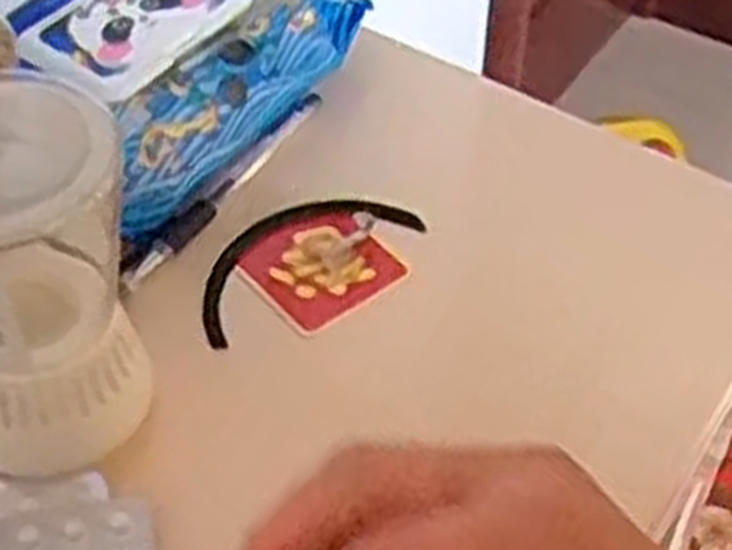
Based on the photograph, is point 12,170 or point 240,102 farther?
point 240,102

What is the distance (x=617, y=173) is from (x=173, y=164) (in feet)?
0.69

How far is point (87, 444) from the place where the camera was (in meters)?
0.45

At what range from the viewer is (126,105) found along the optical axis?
1.718 feet

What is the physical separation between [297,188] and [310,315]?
132 millimetres

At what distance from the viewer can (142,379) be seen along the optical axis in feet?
1.55

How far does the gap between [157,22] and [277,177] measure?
4.48 inches

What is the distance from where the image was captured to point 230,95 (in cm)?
54.2

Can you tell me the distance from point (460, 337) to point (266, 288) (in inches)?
5.69

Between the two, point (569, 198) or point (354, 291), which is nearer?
point (354, 291)

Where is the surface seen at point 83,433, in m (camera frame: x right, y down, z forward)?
(-0.098, 0.055, 0.449)

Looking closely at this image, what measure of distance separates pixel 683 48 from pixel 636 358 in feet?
5.30

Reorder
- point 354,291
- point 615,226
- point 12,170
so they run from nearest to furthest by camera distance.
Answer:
point 12,170, point 354,291, point 615,226

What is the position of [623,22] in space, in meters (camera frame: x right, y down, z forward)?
(0.423, -0.415, 2.120)

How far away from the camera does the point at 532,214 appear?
632mm

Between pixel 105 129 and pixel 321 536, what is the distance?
0.17 metres

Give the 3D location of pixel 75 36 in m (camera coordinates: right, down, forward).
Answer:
(-0.122, -0.100, 0.544)

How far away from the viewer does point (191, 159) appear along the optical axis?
53.3cm

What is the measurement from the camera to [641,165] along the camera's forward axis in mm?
599

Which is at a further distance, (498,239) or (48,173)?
(498,239)

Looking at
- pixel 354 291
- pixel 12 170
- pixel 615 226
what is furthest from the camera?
pixel 615 226

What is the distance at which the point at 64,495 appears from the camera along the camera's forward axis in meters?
0.46

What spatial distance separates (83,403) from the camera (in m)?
0.45
